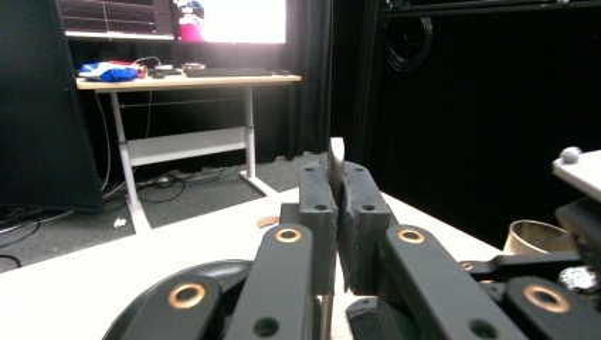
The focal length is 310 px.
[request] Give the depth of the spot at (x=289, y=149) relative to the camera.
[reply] 2.5 m.
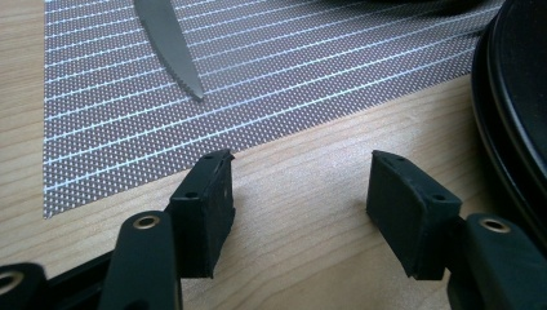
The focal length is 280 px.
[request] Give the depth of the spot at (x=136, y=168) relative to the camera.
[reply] 0.1 m.
